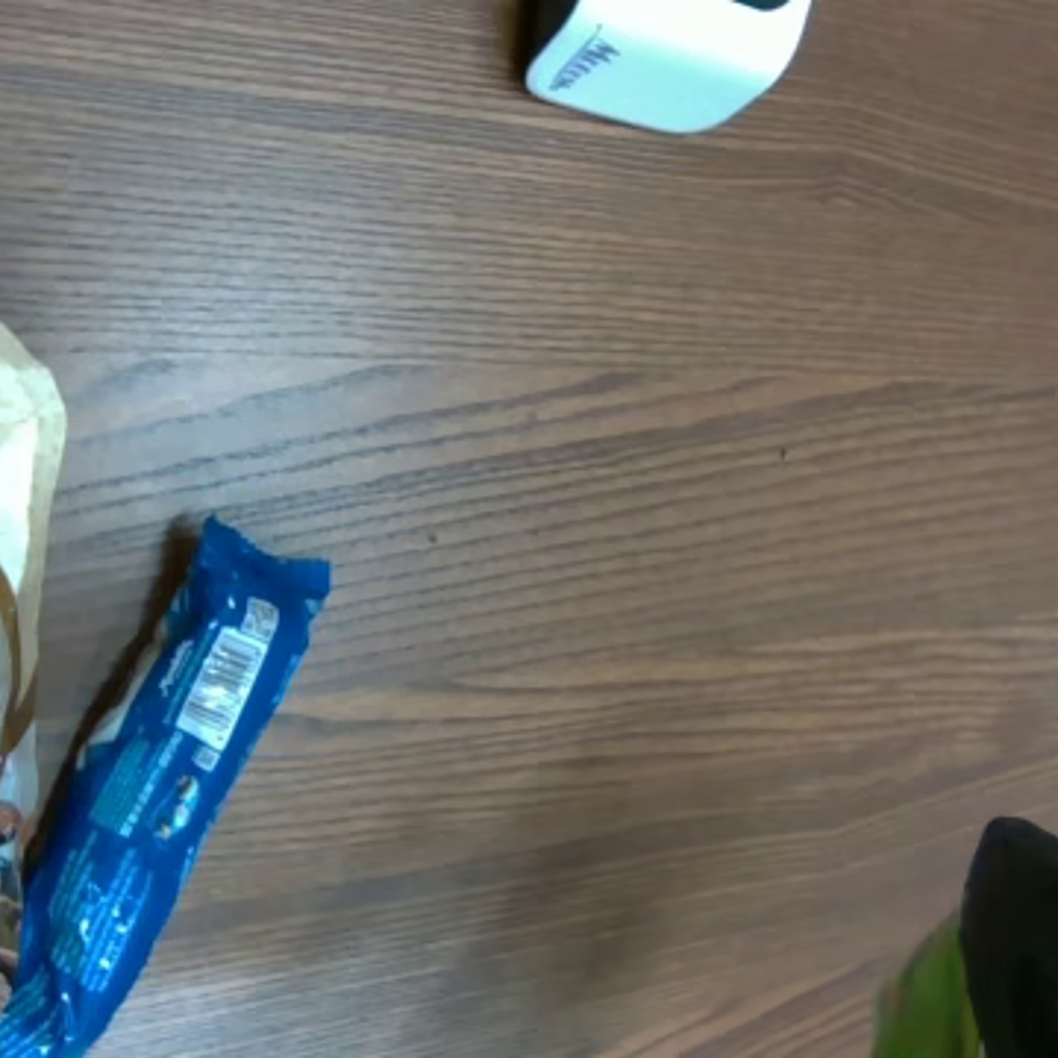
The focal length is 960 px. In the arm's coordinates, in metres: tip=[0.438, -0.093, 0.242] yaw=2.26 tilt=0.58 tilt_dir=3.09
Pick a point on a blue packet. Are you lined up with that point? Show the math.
Blue packet: pixel (166, 750)
Going straight down, the gripper lands at: (146, 601)
Offset right in the picture ≈ 0.001 m
Offset up in the picture ≈ -0.043 m
Picture right, in the arm's axes = (cos(yaw), sin(yaw)) = (cos(2.26), sin(2.26)) = (-0.636, 0.772)
Picture up, in the arm's axes = (-sin(yaw), cos(yaw)) = (-0.772, -0.636)
Move = offset right × picture right + offset up × picture up = 0.001 × (-0.636, 0.772) + (-0.043) × (-0.772, -0.636) = (0.033, 0.028) m
New position = tip + move = (0.438, -0.093) + (0.033, 0.028) = (0.471, -0.065) m
Distance to move = √(0.033² + 0.028²) = 0.043 m
Lined up (within 0.02 m)? 0.043 ≥ 0.02, so no
